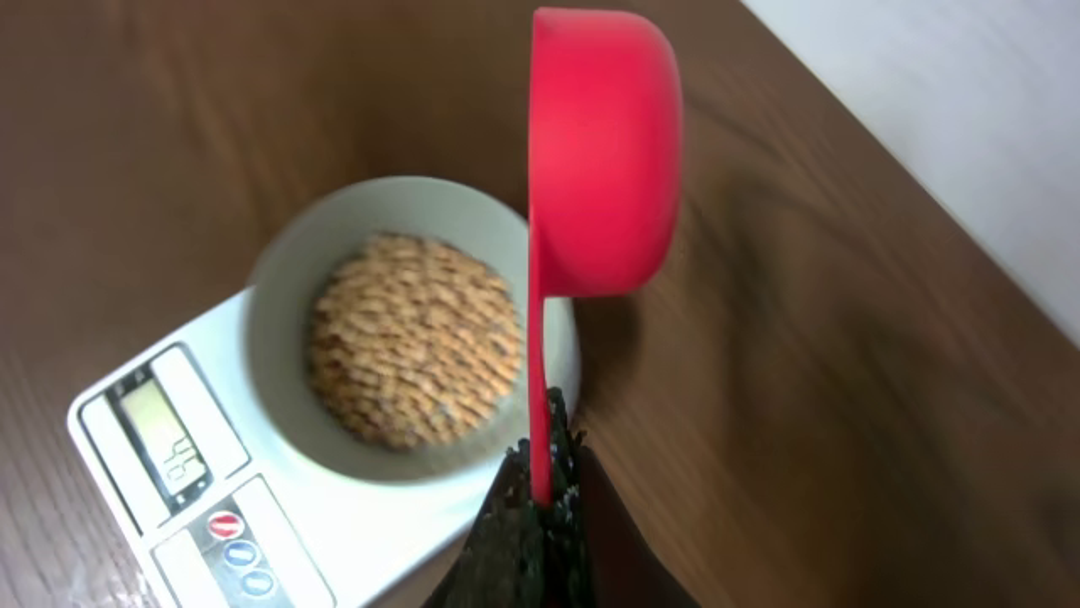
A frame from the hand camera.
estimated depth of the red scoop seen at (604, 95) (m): 0.099
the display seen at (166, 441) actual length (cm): 5.1
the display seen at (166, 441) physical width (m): 0.019
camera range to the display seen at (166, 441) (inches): 9.6
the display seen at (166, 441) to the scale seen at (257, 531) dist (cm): 5.9
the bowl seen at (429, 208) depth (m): 0.233
